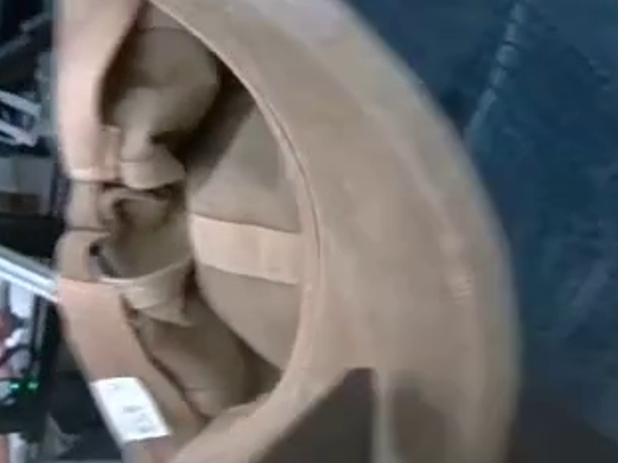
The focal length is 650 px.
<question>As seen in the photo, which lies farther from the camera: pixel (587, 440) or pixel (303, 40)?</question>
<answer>Pixel (303, 40).</answer>
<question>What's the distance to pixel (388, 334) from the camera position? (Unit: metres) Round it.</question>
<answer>0.10 m.</answer>
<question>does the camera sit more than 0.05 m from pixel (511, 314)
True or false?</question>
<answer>True.</answer>
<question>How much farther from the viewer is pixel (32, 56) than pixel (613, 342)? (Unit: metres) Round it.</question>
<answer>0.49 m.</answer>
